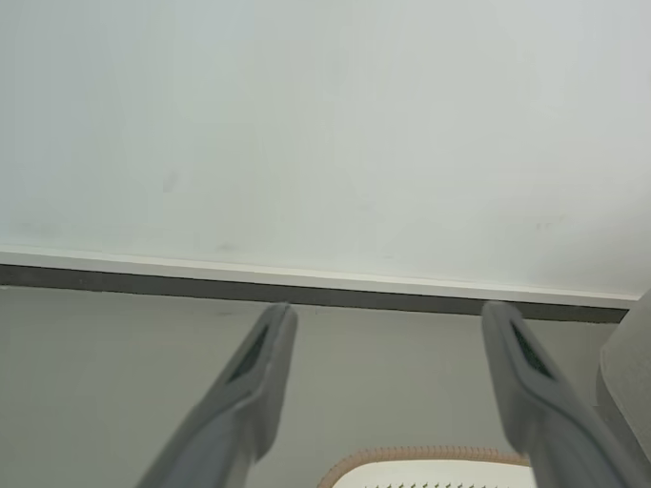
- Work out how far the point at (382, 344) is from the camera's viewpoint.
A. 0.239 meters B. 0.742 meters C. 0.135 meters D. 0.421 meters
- B.
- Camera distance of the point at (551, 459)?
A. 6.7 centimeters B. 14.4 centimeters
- A.
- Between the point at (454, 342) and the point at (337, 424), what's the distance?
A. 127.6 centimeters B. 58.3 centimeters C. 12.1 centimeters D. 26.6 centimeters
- D.
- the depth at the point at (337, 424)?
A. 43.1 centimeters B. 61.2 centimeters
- B.
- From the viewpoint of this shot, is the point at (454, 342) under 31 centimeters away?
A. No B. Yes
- A.
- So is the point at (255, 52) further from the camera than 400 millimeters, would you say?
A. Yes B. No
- A.
